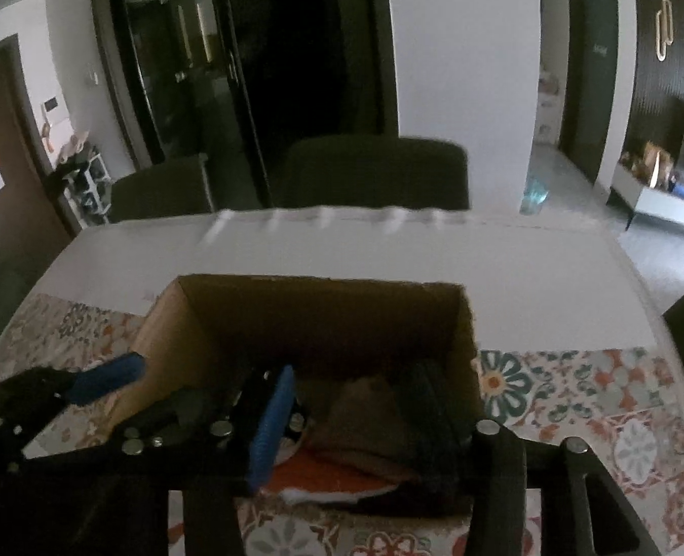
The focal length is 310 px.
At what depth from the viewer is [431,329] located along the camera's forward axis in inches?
8.75

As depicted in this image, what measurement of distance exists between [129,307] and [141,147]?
1619 millimetres

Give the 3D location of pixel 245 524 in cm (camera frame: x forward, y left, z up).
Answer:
(21.4, 9.3, -22.9)

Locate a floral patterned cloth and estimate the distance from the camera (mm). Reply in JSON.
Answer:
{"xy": [601, 403], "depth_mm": 238}

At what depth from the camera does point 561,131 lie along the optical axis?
8.201 feet

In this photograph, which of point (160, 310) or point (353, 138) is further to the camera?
point (353, 138)

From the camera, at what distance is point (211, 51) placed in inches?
45.10

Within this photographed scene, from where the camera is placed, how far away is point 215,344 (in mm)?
298

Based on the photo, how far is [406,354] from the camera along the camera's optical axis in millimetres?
251

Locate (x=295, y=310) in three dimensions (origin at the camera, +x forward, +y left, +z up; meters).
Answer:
(0.236, 0.035, -0.025)

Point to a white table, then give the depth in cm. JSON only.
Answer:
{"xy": [500, 266], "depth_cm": 41.6}

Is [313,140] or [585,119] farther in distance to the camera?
[585,119]

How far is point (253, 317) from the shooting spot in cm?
25.3

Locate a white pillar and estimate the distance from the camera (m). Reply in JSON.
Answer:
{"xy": [464, 38], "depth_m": 0.866}

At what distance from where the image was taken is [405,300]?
8.15 inches

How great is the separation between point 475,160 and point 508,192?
0.780ft

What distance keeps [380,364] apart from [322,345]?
5.4cm

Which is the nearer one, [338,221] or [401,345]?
[401,345]

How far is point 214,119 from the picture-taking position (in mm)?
1426

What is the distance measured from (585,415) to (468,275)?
24.7 cm
